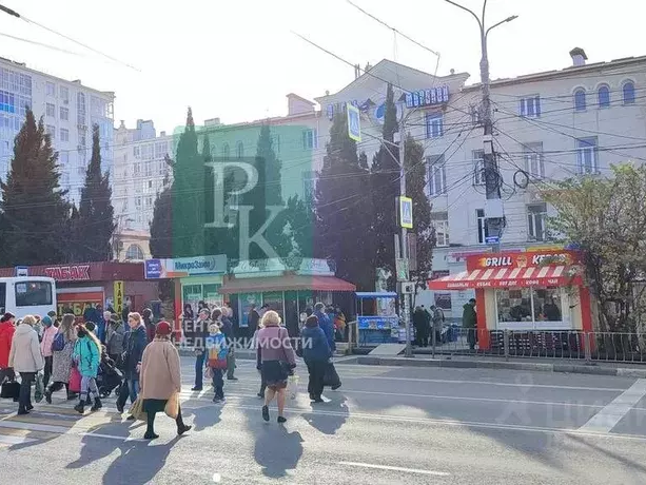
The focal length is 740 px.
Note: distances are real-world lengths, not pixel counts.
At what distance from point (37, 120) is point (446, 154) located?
159ft

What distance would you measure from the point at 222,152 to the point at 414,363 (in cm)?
3230

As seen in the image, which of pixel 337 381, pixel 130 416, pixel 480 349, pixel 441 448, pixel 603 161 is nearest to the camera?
pixel 441 448

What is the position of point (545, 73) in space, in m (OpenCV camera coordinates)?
(11.86, -9.10, 41.29)

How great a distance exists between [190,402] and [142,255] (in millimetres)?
54676

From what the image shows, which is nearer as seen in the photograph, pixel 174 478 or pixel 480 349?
pixel 174 478

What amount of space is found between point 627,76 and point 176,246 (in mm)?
25363

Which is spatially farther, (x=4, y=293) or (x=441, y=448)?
(x=4, y=293)

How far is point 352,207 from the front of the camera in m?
38.2

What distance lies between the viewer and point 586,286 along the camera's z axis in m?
21.5

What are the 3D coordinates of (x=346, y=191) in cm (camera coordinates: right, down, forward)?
(117, -265, 3867)

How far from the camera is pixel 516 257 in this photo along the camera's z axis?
2368 centimetres

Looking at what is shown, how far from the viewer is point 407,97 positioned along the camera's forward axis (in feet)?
144

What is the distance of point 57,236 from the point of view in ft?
148

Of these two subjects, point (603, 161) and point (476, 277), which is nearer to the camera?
point (476, 277)

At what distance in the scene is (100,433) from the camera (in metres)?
9.72

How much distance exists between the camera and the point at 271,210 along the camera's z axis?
39964mm

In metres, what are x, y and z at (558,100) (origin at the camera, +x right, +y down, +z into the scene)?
(12.48, -7.59, 41.17)

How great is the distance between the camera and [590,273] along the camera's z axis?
2122 centimetres

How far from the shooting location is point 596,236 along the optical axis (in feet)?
66.9

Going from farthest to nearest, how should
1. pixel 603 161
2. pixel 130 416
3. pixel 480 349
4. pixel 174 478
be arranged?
pixel 603 161
pixel 480 349
pixel 130 416
pixel 174 478

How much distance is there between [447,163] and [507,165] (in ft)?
11.3

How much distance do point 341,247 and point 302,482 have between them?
3119cm
